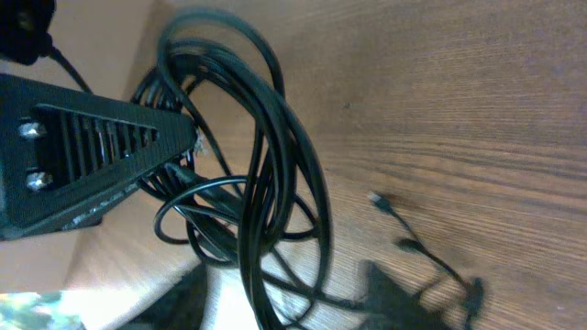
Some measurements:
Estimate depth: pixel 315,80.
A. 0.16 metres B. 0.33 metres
B
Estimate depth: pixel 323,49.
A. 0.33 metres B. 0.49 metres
A
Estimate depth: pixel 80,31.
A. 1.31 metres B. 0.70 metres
B
